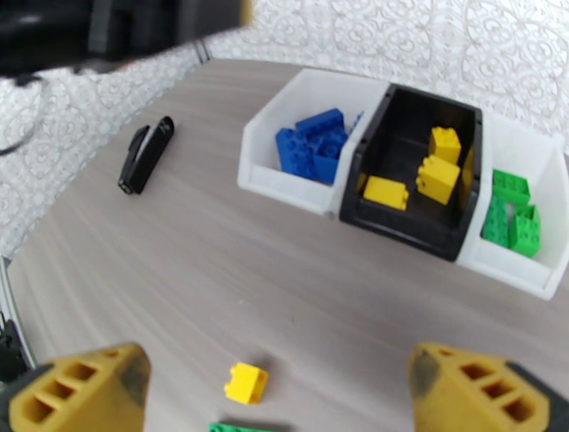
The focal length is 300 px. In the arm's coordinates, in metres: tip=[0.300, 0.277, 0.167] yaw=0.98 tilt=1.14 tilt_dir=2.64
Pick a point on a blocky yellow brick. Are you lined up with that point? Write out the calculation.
Blocky yellow brick: at (437, 177)
Going straight down, the gripper lands at: (325, 391)
Gap right in the picture ≈ 0.139 m
Gap up in the picture ≈ 0.185 m
Picture right, in the arm's axes = (cos(yaw), sin(yaw)) = (cos(0.98), sin(0.98)) = (0.557, 0.830)
Picture up, in the arm's axes = (-sin(yaw), cos(yaw)) = (-0.830, 0.557)
Move = gap right × picture right + gap up × picture up = 0.139 × (0.557, 0.830) + 0.185 × (-0.830, 0.557) = (-0.076, 0.218) m
New position = tip + move = (0.300, 0.277) + (-0.076, 0.218) = (0.224, 0.495) m
Length of the move = √((-0.076)² + 0.218²) = 0.231 m
Lined up (within 0.02 m)? 0.231 ≥ 0.02, so no
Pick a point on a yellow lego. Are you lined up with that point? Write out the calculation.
Yellow lego: at (245, 387)
Going straight down, the gripper lands at: (325, 391)
Gap right in the picture ≈ -0.059 m
Gap up in the picture ≈ 0.003 m
Picture right, in the arm's axes = (cos(yaw), sin(yaw)) = (cos(0.98), sin(0.98)) = (0.557, 0.830)
Picture up, in the arm's axes = (-sin(yaw), cos(yaw)) = (-0.830, 0.557)
Move = gap right × picture right + gap up × picture up = -0.059 × (0.557, 0.830) + 0.003 × (-0.830, 0.557) = (-0.035, -0.047) m
New position = tip + move = (0.300, 0.277) + (-0.035, -0.047) = (0.265, 0.230) m
Length of the move = √((-0.035)² + (-0.047)²) = 0.059 m
Lined up (within 0.02 m)? 0.059 ≥ 0.02, so no
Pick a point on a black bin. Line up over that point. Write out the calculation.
Black bin: at (392, 149)
Going straight down, the gripper lands at: (325, 391)
Gap right in the picture ≈ 0.110 m
Gap up in the picture ≈ 0.267 m
Picture right, in the arm's axes = (cos(yaw), sin(yaw)) = (cos(0.98), sin(0.98)) = (0.557, 0.830)
Picture up, in the arm's axes = (-sin(yaw), cos(yaw)) = (-0.830, 0.557)
Move = gap right × picture right + gap up × picture up = 0.110 × (0.557, 0.830) + 0.267 × (-0.830, 0.557) = (-0.160, 0.240) m
New position = tip + move = (0.300, 0.277) + (-0.160, 0.240) = (0.140, 0.517) m
Length of the move = √((-0.160)² + 0.240²) = 0.288 m
Lined up already (within 0.02 m)? 0.288 ≥ 0.02, so no
